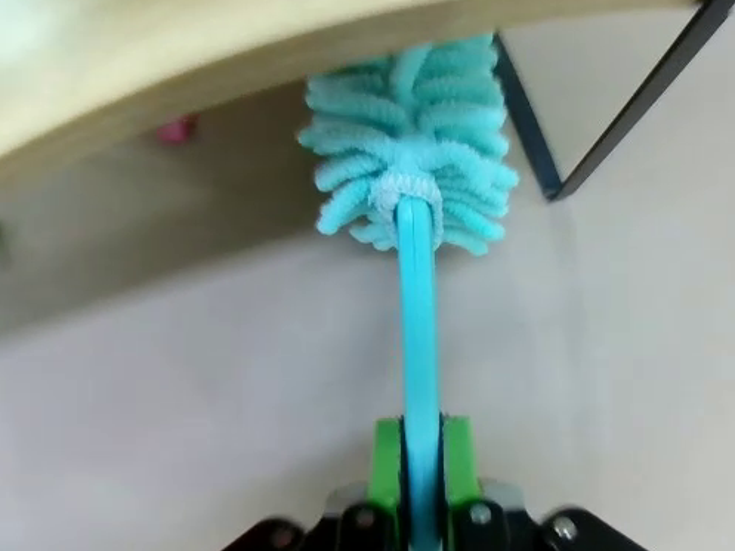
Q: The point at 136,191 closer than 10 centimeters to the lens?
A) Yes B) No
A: B
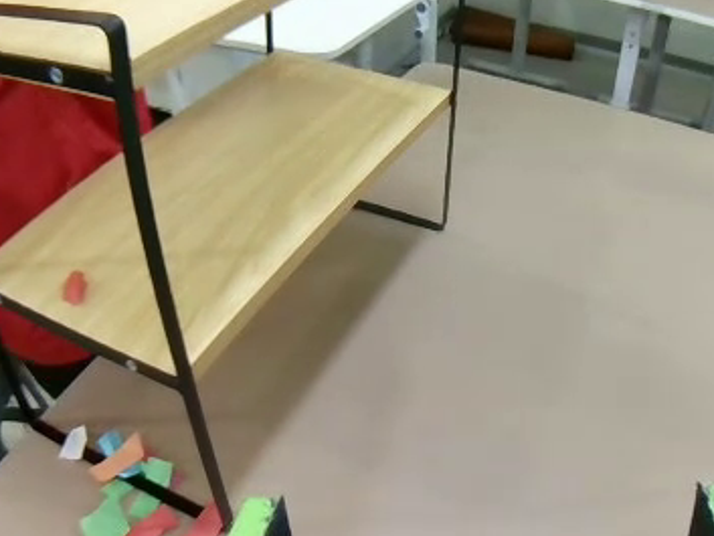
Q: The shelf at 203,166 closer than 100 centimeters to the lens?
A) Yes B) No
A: A
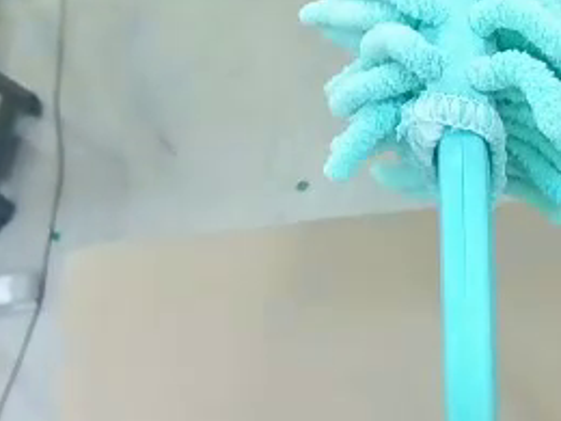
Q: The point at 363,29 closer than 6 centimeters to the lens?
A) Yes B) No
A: B
